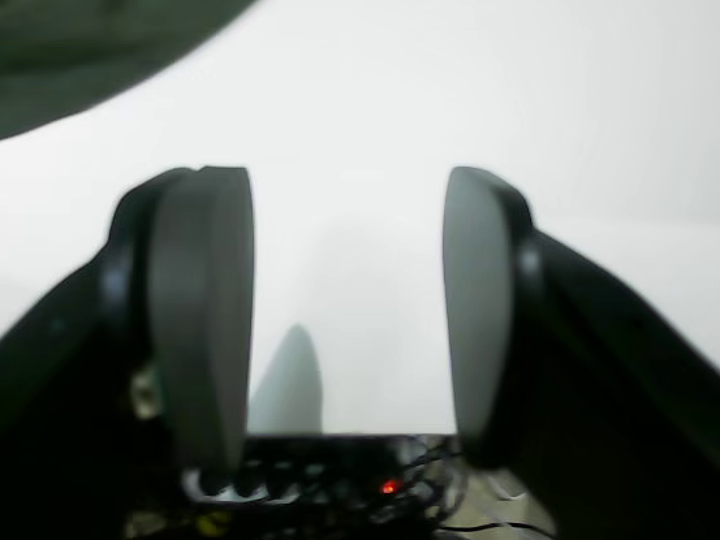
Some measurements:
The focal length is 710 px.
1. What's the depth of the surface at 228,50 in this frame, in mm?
173mm
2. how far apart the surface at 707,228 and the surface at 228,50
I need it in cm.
17.5cm
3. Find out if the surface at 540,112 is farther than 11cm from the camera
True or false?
True
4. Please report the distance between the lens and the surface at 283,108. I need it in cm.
17.8cm
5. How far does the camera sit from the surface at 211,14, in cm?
16.8cm
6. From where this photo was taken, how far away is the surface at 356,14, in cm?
19.1cm
